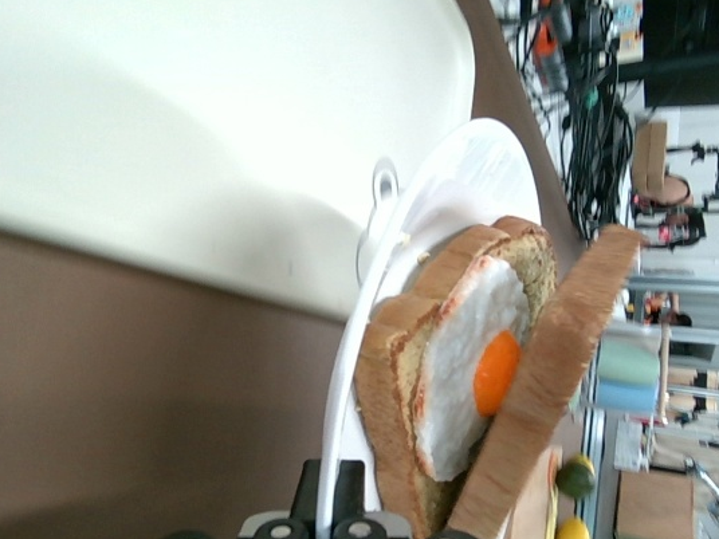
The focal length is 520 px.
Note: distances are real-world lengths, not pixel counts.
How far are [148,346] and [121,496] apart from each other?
0.181 ft

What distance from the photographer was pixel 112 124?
0.593 feet

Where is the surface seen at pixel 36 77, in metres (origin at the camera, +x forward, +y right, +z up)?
(0.160, -0.097, 0.058)

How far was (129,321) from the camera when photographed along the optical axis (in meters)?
0.19

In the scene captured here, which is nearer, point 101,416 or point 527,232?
point 101,416

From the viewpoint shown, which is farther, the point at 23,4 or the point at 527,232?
the point at 527,232

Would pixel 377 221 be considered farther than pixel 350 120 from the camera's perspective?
Yes

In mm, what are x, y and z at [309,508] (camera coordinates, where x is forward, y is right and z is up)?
(128, -13, -60)

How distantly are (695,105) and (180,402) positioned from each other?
3.415 ft

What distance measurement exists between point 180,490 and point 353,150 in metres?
0.20

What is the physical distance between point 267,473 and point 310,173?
155mm

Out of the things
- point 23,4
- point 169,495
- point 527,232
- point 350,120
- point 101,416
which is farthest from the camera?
point 350,120

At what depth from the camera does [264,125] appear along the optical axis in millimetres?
246

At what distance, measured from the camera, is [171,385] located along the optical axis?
0.670 feet

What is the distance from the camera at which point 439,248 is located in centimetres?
20.3

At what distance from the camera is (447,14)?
42.0 cm

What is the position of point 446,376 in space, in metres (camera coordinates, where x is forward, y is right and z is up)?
(0.176, 0.030, -0.036)

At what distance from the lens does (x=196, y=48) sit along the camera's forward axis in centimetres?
21.2

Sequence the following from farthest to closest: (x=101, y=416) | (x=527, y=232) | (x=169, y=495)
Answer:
(x=527, y=232) → (x=169, y=495) → (x=101, y=416)

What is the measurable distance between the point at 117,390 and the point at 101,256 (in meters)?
0.05

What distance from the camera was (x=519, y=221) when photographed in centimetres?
22.9

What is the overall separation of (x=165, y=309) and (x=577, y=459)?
0.87 m

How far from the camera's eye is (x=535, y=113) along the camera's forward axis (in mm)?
705
